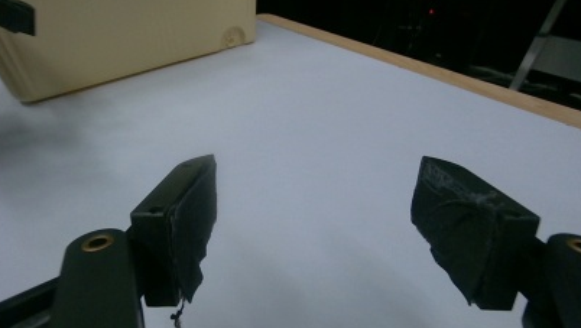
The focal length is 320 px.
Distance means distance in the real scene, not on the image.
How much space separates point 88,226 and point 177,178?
181 millimetres

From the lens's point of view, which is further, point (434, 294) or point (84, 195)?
point (84, 195)

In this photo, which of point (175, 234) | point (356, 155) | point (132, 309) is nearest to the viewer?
point (132, 309)

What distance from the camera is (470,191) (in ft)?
0.257

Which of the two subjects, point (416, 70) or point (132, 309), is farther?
point (416, 70)

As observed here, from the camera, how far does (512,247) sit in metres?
0.070

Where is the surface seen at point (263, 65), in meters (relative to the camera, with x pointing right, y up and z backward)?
(-0.037, 0.136, -0.435)

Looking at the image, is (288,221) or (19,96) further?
(19,96)

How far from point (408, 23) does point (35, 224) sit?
5.835ft

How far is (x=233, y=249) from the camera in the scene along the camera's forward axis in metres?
0.209

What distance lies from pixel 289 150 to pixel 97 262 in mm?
235

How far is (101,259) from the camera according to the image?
61mm

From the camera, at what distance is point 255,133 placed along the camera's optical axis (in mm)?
310

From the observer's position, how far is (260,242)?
21.4cm

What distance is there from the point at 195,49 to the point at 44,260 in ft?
1.071

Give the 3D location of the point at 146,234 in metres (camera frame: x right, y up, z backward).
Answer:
(-0.032, -0.016, -0.068)

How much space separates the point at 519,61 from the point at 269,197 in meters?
1.708

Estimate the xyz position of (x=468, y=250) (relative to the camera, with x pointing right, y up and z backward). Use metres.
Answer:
(0.044, -0.021, -0.078)

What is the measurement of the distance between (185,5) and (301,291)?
1.211ft

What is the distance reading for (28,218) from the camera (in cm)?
22.1

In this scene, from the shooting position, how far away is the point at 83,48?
339 mm

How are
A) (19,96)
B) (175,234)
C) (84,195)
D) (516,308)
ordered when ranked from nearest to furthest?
(175,234)
(516,308)
(84,195)
(19,96)

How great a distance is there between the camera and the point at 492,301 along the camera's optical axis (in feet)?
0.247
